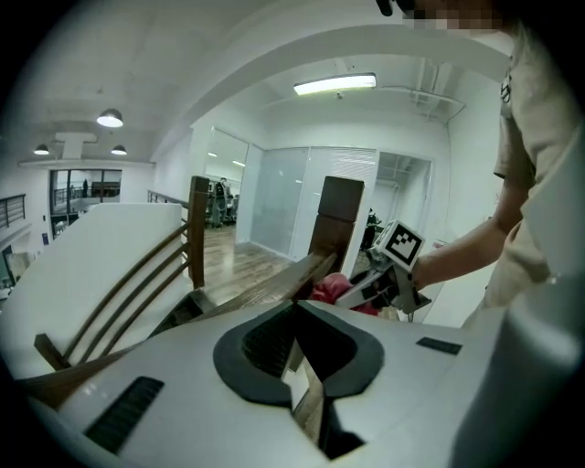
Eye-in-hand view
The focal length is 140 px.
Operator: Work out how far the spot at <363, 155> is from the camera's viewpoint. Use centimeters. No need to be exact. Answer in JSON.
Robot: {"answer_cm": 210}
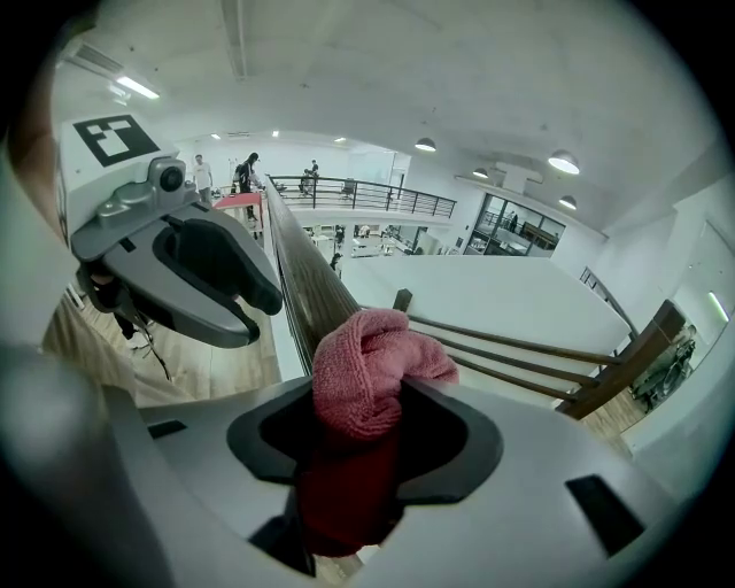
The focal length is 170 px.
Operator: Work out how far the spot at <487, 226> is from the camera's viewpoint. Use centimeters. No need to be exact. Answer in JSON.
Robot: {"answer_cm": 652}
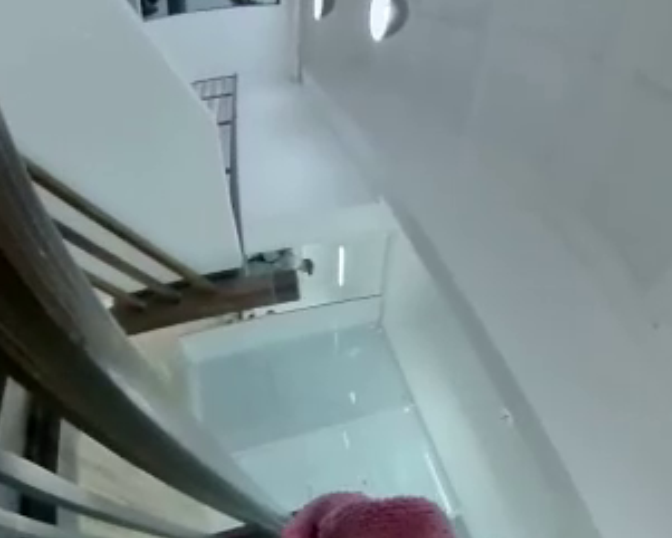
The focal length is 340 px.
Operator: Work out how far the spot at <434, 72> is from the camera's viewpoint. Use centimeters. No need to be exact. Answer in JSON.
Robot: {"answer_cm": 457}
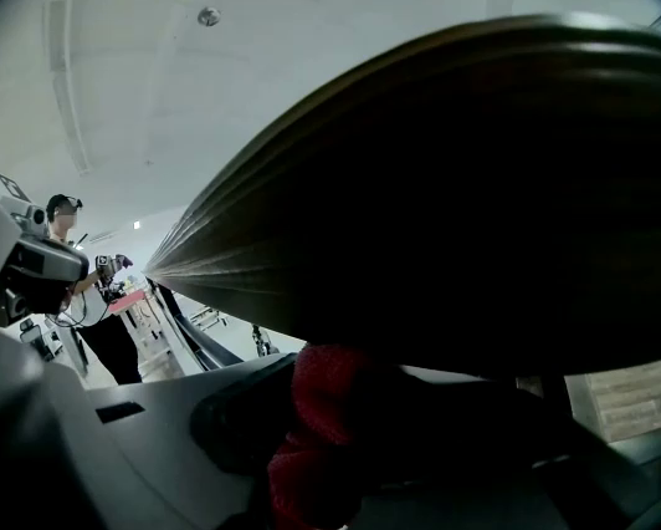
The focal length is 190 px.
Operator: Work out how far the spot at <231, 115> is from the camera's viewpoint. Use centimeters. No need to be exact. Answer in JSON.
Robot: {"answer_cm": 307}
